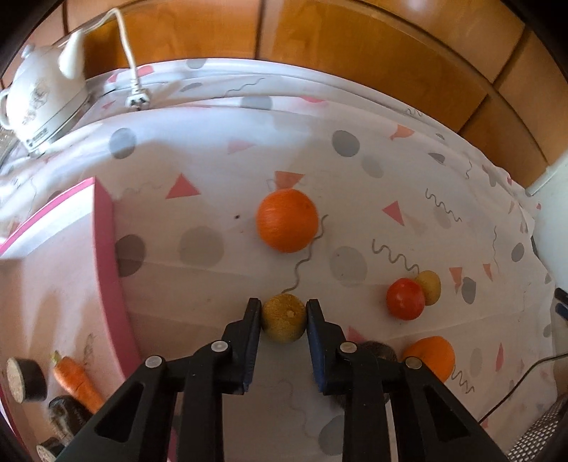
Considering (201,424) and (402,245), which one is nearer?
(201,424)

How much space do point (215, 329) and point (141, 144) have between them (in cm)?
17.5

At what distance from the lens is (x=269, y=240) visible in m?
0.13

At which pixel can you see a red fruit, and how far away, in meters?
(405, 299), 0.129 meters

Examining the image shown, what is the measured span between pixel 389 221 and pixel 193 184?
0.554 ft

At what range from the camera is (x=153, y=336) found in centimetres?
10.6

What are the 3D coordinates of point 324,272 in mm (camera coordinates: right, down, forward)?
(29, 17, 146)

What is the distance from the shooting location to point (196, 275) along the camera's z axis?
12.8cm

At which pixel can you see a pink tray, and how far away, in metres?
(107, 242), 0.108 metres

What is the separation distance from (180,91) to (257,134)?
0.16 meters

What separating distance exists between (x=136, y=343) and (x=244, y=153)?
0.17 metres

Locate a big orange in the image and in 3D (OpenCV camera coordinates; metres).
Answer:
(287, 220), at (0.003, -0.015, 0.121)

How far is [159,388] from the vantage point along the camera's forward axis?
0.05m

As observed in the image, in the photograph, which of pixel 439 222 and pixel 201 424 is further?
pixel 439 222

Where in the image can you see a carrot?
(76,382)

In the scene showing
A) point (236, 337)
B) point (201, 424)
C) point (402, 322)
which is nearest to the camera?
point (201, 424)

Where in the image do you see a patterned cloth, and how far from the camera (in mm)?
[220, 149], 174 mm

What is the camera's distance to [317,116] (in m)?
0.19

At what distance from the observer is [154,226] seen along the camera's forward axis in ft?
0.44

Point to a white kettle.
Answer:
[43,103]

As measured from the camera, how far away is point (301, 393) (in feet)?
0.36

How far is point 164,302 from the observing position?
116 millimetres

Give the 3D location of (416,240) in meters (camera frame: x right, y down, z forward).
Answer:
(0.124, -0.007, 0.175)
